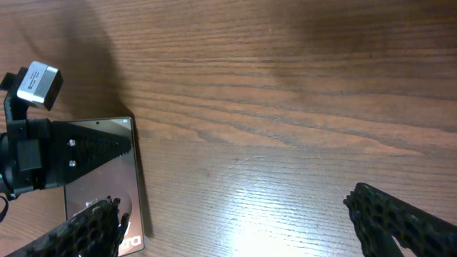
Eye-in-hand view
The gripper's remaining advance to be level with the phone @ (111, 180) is 6.1 inches.
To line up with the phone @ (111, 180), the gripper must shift left.
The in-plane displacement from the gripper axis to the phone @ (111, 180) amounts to 5.5 inches to the left and 4.1 inches down.
